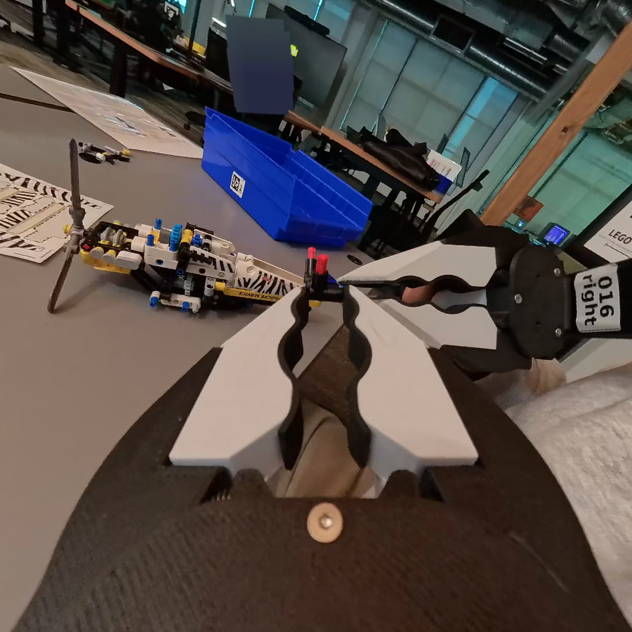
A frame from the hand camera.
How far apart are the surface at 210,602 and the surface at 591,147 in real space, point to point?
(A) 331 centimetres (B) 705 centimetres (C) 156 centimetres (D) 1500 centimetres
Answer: B
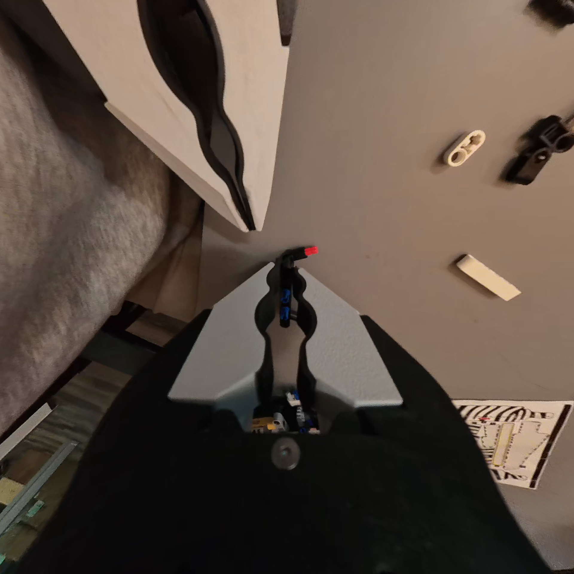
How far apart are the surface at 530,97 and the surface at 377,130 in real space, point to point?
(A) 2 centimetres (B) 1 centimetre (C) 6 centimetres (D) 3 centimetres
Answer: C
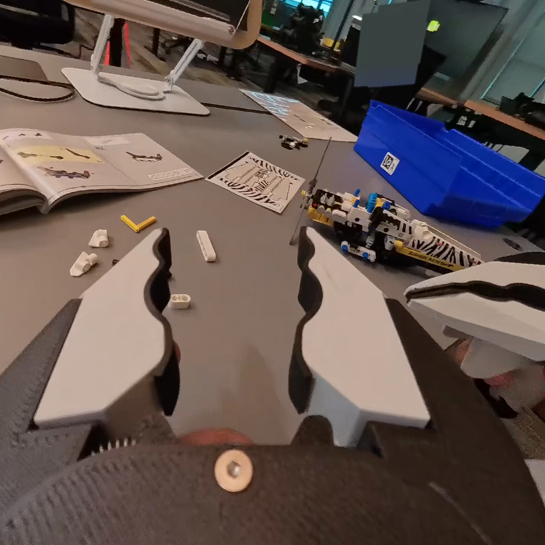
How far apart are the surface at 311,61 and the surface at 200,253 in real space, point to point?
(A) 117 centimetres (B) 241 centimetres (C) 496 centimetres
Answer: B
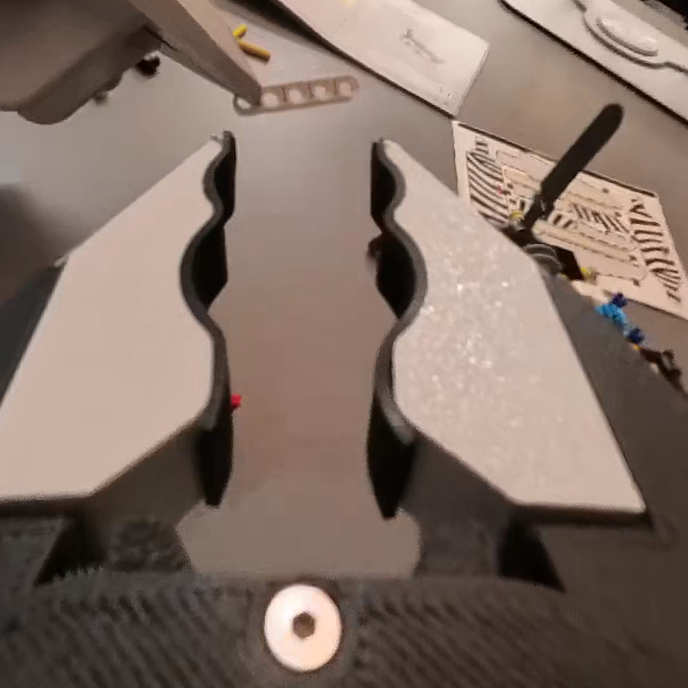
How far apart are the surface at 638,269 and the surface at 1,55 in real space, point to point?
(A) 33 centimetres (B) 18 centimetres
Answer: A
